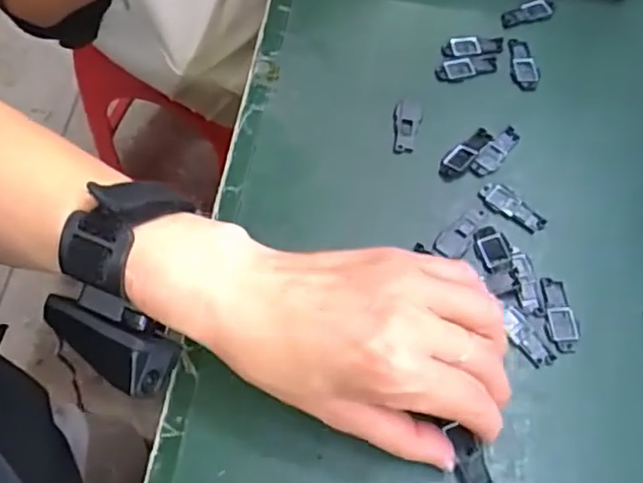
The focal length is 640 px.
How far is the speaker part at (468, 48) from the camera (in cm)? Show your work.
Opposite edges: (442, 46), (502, 46)
Actual span ~ 3.9 cm
Apparent span = 502 - 442 = 60 px
Distance = focal length * actual span / apparent span = 640 * 3.9 / 60 = 41.6 cm
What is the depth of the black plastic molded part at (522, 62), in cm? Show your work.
Opposite edges: (521, 41), (526, 91)
Actual span ~ 3.3 cm
Apparent span = sqrt((526 - 521)**2 + (91 - 41)**2) = 50 px
Distance = focal length * actual span / apparent span = 640 * 3.3 / 50 = 42.2 cm
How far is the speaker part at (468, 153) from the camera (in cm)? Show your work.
Opposite edges: (485, 129), (442, 178)
Actual span ~ 3.8 cm
Apparent span = sqrt((485 - 442)**2 + (178 - 129)**2) = 65 px
Distance = focal length * actual span / apparent span = 640 * 3.8 / 65 = 37.4 cm
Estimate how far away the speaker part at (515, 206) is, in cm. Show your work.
Opposite edges: (483, 186), (540, 230)
Actual span ~ 4.1 cm
Apparent span = sqrt((540 - 483)**2 + (230 - 186)**2) = 72 px
Distance = focal length * actual span / apparent span = 640 * 4.1 / 72 = 36.4 cm
